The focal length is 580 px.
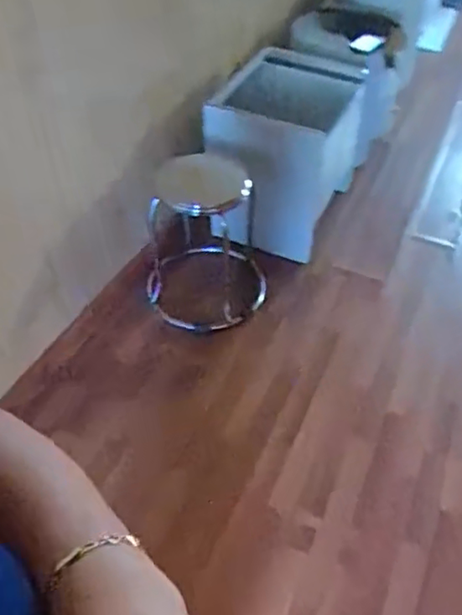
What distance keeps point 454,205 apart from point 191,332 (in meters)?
1.13

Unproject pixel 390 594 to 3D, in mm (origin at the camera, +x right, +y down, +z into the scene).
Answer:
(351, 631, 1254)

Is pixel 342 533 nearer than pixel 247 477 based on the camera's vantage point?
Yes

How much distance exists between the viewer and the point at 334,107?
2.02m

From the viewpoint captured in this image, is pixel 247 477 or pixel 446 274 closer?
pixel 247 477

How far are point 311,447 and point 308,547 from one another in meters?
0.26

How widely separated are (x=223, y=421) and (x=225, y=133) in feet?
2.73

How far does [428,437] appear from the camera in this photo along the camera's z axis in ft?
4.77

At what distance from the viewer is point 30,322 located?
131.7cm

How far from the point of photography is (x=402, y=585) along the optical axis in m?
1.25

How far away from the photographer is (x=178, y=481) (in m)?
1.54

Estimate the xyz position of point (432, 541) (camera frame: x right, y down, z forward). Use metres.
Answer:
(0.446, 0.518, 1.252)

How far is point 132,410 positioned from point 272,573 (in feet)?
2.01

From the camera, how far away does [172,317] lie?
1821mm

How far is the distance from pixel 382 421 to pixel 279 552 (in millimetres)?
459

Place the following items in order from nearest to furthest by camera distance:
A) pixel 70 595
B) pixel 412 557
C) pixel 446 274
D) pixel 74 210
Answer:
pixel 70 595, pixel 412 557, pixel 74 210, pixel 446 274

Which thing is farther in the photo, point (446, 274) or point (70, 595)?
point (446, 274)

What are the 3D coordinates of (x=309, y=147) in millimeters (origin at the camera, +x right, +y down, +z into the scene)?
(241, -484, 1749)

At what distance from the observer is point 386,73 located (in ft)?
7.60

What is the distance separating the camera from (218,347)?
180.1 centimetres

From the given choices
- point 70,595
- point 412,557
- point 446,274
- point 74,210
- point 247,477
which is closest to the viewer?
point 70,595

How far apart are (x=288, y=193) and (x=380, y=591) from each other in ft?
3.78

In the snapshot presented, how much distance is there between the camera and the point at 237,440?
5.197ft
